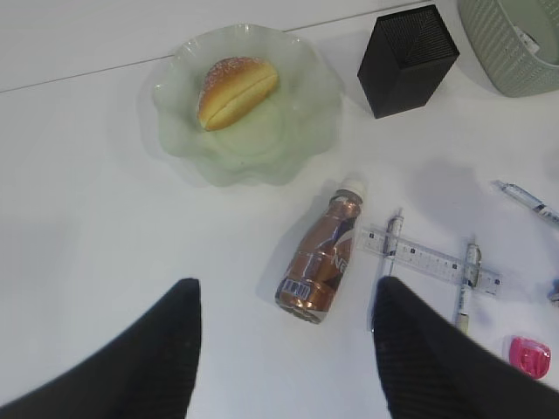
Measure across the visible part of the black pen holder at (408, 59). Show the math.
True size ≈ 13.0 cm
Edge pixels: (357, 76), (454, 43)
Size in the image = √((454 - 357)² + (76 - 43)²) = 102 px
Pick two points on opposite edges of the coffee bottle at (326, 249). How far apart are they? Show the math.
True size ≈ 5.4 cm
Edge pixels: (303, 238), (348, 261)
Size in the image = √((348 - 303)² + (261 - 238)²) = 51 px
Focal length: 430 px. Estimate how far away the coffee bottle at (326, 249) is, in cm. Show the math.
Depth = focal length × true size / size in the image = 430 × 5.4 / 51 = 45.5 cm
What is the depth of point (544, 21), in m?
0.632
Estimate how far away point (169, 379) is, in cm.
9.2
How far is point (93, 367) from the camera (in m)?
0.076
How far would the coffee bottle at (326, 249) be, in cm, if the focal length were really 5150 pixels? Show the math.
Depth = focal length × true size / size in the image = 5150 × 5.4 / 51 = 545.3 cm
